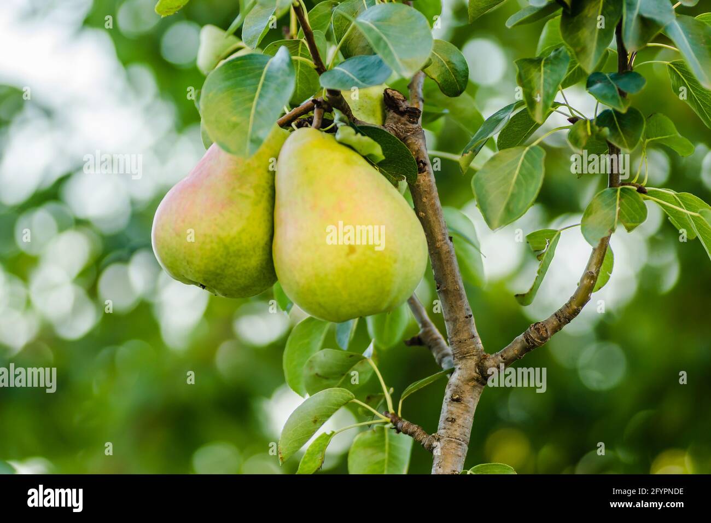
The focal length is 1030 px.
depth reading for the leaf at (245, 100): 50.5cm
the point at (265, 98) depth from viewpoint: 50.0cm
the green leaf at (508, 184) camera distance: 52.2cm
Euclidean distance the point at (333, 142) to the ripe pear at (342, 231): 6.2cm
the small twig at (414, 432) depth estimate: 63.2cm
